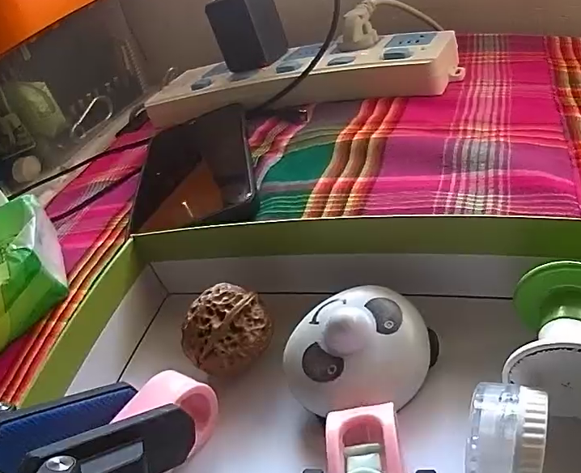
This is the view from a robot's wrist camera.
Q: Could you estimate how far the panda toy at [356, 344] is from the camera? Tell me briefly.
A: The panda toy at [356, 344] appears at a camera distance of 13.7 cm.
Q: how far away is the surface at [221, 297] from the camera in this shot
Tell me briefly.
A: The range from the camera to the surface at [221, 297] is 16.3 cm.
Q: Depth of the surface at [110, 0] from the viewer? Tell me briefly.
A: The surface at [110, 0] is at a depth of 49.9 cm.
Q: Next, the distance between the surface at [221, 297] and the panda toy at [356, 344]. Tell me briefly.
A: Between the surface at [221, 297] and the panda toy at [356, 344], the distance is 5.0 cm.
